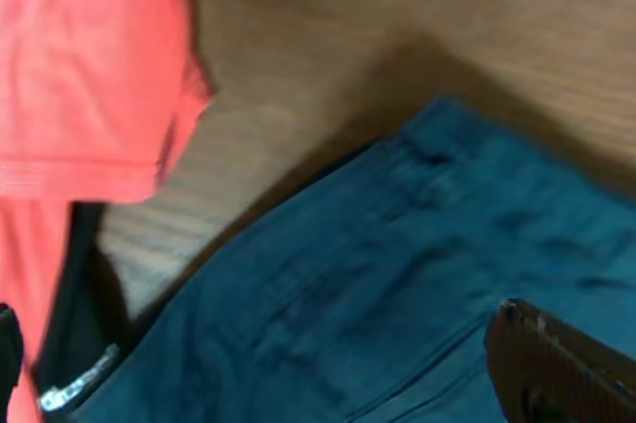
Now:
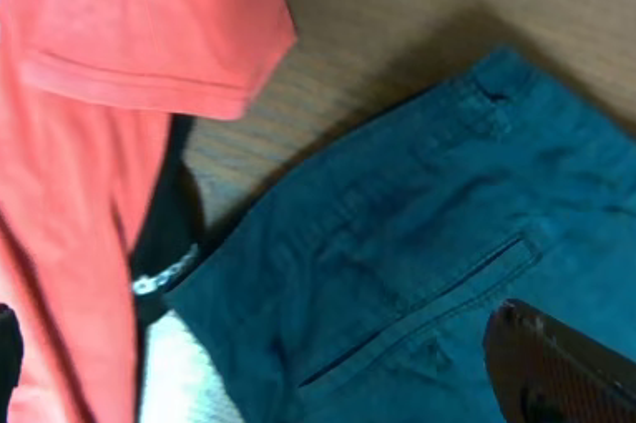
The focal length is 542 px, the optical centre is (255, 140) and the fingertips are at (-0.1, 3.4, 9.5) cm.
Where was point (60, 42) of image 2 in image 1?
out of view
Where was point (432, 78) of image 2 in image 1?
[373, 131]
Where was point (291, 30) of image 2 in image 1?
[203, 91]
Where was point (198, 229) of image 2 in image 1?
[118, 325]
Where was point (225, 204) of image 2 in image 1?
[150, 292]
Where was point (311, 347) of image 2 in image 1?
out of view
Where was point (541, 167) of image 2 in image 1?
[501, 235]
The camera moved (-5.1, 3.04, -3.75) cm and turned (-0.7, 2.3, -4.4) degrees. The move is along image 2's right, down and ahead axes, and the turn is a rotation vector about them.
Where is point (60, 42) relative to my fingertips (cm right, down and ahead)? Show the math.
Same point in image 1: out of view, so can't triangulate
Depth ≈ 27.2 cm
Right of the camera = (x - centre x) · depth / focal length = (60 - 255) · 27.2 / 542 = -9.8 cm
Down from the camera = (y - centre y) · depth / focal length = (42 - 140) · 27.2 / 542 = -4.9 cm
From the fingertips = (right, down, depth) - fingertips = (-9.8, -4.9, 27.2) - (-0.1, 3.4, 9.5) = (-9.7, -8.3, 17.7) cm
Between the fingers? no
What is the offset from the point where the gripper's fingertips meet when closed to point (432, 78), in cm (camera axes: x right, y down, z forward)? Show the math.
Same point in image 1: (373, 131)
Lens distortion: small
Without the rotation = (373, 131) rotated by (0.7, -2.3, 4.4) degrees = (351, 133)
Disparity in x = 351 - 432 = -81 px
Pixels from centre = 351 - 255 = 96 px
Depth = (focal length · move right - pixels from centre · move ahead) / disparity = (542 · (-5.1) - 96 · (-3.75)) / (-81) = (-2764.2 - (-360)) / (-81) = -2404.2 / (-81) = 29.7 cm
Right of the camera = (x - centre x) · depth / focal length = (432 - 255) · 29.7 / 542 = 9.7 cm
Down from the camera = (y - centre y) · depth / focal length = (78 - 140) · 29.7 / 542 = -3.4 cm
From the fingertips = (right, down, depth) - fingertips = (9.7, -3.4, 29.7) - (-0.1, 3.4, 9.5) = (9.8, -6.8, 20.2) cm
Between the fingers? no
